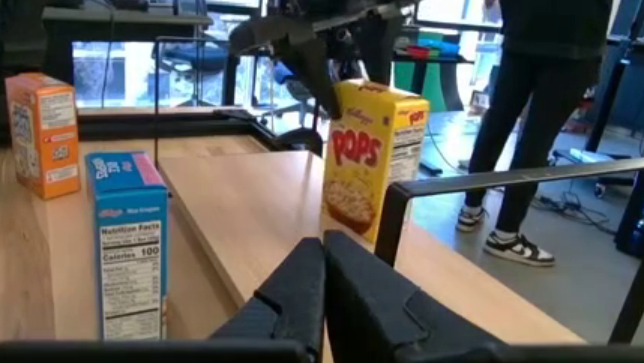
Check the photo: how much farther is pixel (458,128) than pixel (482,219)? 157.5 centimetres
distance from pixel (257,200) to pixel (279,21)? 17.6 centimetres
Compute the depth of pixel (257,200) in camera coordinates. 47.3 centimetres
